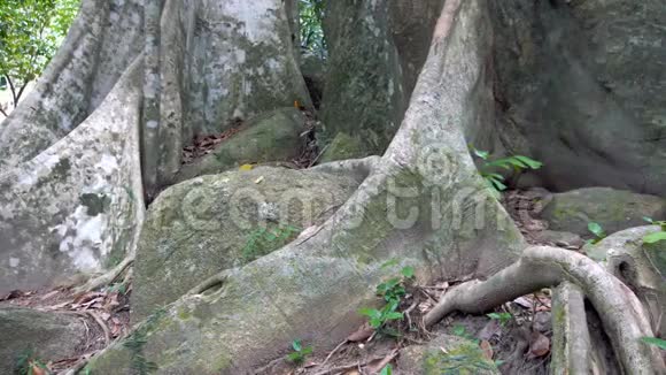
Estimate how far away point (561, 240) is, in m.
3.711
